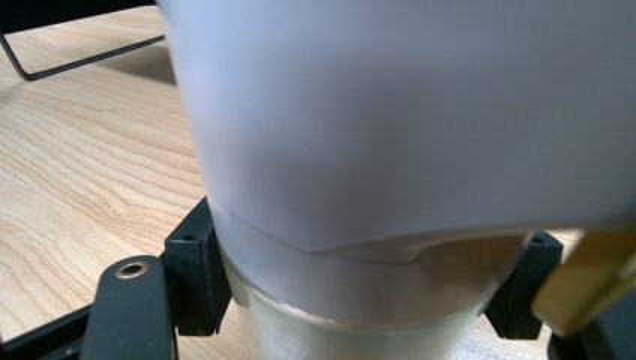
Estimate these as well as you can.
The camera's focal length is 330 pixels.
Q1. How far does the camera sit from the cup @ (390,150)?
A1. 4.4 centimetres.

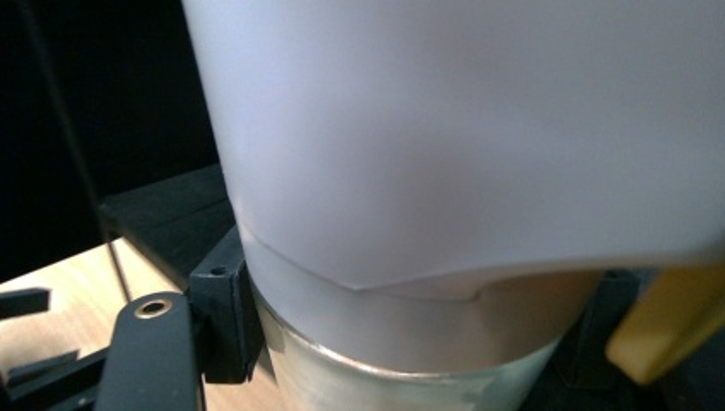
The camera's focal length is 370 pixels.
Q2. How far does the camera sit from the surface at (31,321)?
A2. 37.1 centimetres.

